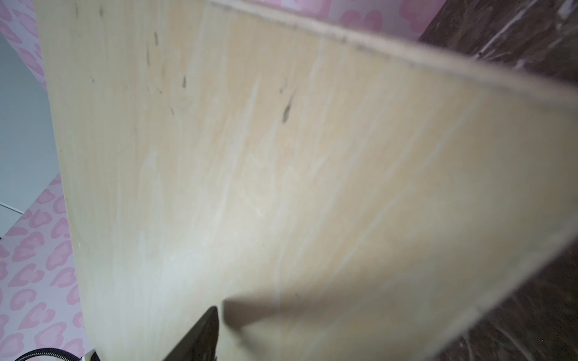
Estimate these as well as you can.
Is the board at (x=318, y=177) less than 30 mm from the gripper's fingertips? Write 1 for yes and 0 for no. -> 0
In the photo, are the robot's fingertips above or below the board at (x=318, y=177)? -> below
